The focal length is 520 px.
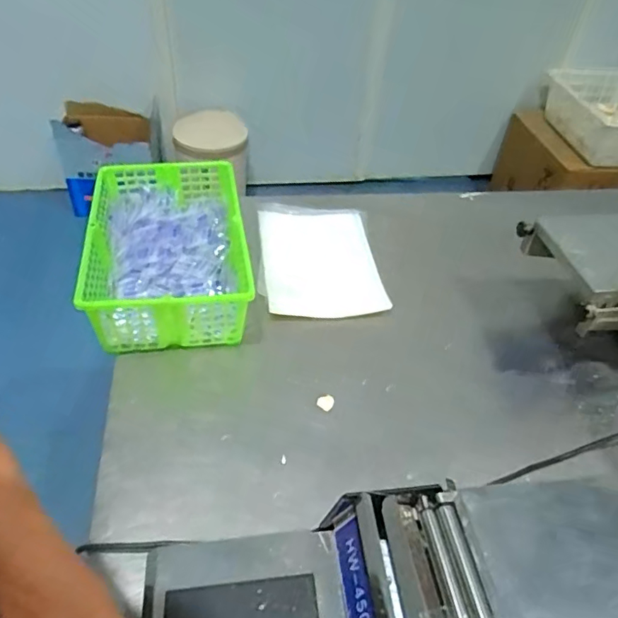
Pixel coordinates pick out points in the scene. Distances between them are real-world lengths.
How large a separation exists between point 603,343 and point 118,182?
0.791 metres

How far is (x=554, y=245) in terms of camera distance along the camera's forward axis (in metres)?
0.730

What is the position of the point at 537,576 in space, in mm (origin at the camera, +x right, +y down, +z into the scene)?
(183, 215, 418)

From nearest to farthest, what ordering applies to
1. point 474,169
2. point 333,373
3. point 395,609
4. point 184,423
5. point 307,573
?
point 395,609
point 307,573
point 184,423
point 333,373
point 474,169

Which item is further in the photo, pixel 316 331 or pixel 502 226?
pixel 502 226

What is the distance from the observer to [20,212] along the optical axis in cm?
206.1

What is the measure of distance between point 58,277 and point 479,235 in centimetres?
179.1

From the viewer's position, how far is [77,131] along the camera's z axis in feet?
6.347

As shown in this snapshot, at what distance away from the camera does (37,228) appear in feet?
7.052

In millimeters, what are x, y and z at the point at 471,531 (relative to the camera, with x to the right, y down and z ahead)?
(137, 186, 437)

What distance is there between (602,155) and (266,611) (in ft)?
7.136

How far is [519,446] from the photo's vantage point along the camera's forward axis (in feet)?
2.068

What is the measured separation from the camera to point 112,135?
1.944 m

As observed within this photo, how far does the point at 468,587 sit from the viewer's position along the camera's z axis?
401 mm

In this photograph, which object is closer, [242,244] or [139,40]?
[242,244]

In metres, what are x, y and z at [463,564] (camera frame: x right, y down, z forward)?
(0.122, 0.202, 0.411)

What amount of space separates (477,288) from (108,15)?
5.296 ft

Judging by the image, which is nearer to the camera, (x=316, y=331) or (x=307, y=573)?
(x=307, y=573)

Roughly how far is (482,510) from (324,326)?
14.39 inches

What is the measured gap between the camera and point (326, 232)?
89.0cm

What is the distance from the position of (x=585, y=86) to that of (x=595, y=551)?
2.363m

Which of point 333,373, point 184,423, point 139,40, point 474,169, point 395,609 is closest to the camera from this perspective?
point 395,609

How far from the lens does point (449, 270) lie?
0.891m
